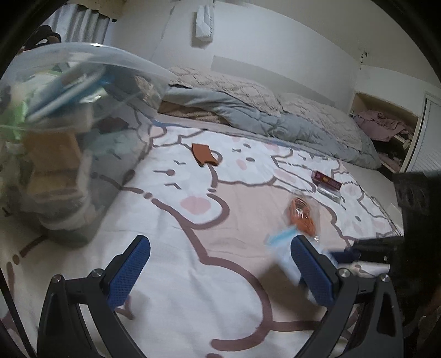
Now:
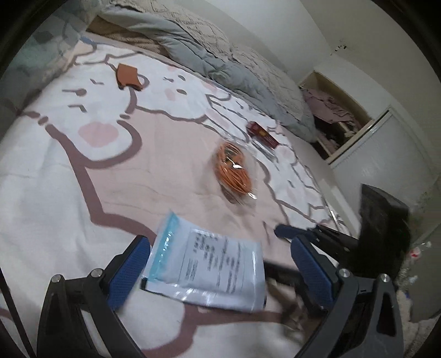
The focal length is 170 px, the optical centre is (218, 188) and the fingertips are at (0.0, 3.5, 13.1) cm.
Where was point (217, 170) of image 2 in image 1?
[289, 221]
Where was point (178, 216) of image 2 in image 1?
[262, 257]
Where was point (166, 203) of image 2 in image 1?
[253, 249]
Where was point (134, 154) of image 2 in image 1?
[225, 218]
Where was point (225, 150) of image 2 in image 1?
[295, 203]
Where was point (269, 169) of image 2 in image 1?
[335, 210]
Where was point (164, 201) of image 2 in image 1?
[251, 248]
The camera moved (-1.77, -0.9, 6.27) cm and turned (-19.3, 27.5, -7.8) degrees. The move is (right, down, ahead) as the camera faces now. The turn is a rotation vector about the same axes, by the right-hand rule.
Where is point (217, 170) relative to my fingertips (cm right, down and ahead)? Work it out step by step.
Match in image 1: (289, 221)
Lens distortion: too large to triangulate
Depth ≈ 20.7 cm
Right of the camera = (x − centre x) × depth / focal length = (217 − 218) × 20.7 / 170 = -0.1 cm
Down from the camera = (y − centre y) × depth / focal length = (170 − 188) × 20.7 / 170 = -2.2 cm
From the fingertips = (right, down, depth) − fingertips = (-0.1, -2.2, 20.7) − (0.0, 3.5, 13.1) = (-0.1, -5.7, 7.6) cm
Between the fingers? no
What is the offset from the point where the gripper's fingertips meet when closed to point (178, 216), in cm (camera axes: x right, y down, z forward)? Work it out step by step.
Match in image 1: (262, 257)
Lens distortion: too large to triangulate
Depth ≈ 14.2 cm
Right of the camera ≈ -3.5 cm
Down from the camera ≈ 2.4 cm
From the fingertips = (right, down, depth) − fingertips = (-3.5, 2.4, 14.2) − (0.0, 3.5, 13.1) = (-3.5, -1.1, 1.1) cm
Between the fingers? maybe
